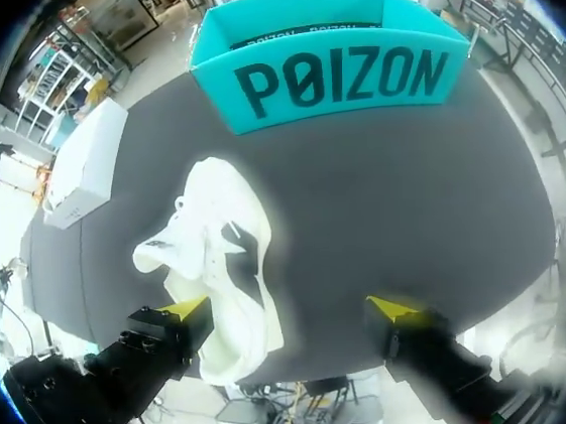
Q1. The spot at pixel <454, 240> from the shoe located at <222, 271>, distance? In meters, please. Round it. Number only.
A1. 0.31

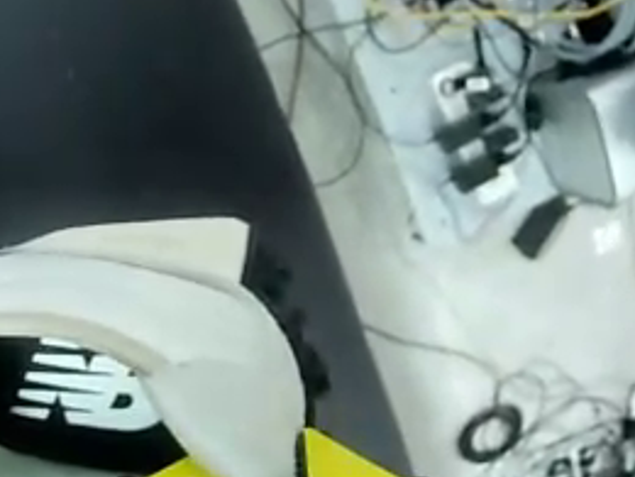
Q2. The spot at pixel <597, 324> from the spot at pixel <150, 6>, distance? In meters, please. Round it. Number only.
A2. 1.39

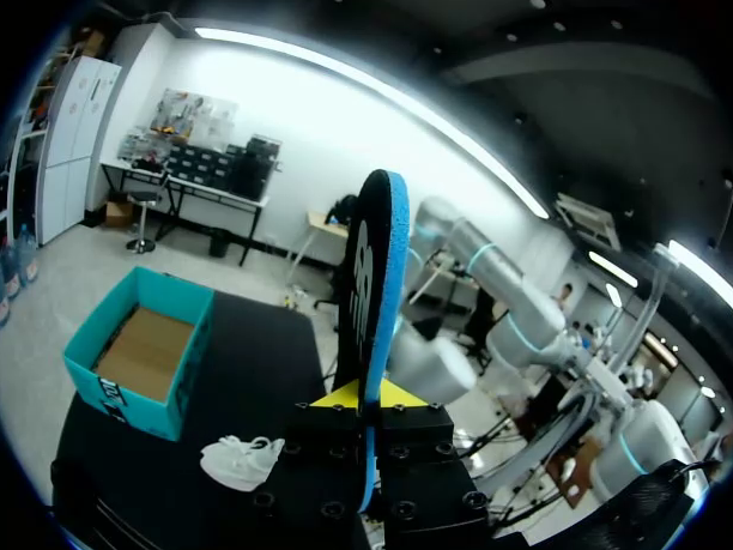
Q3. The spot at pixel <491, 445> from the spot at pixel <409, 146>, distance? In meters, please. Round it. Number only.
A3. 3.59

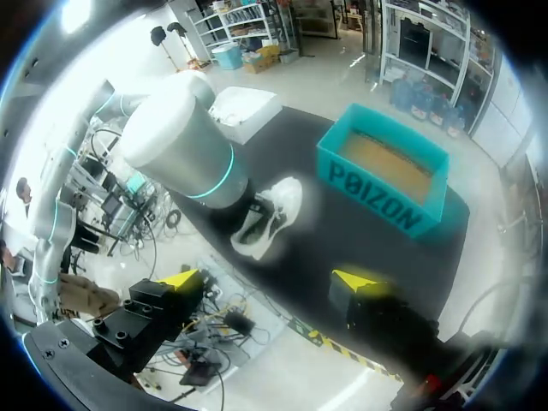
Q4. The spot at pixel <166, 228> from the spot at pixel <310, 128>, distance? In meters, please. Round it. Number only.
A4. 1.63

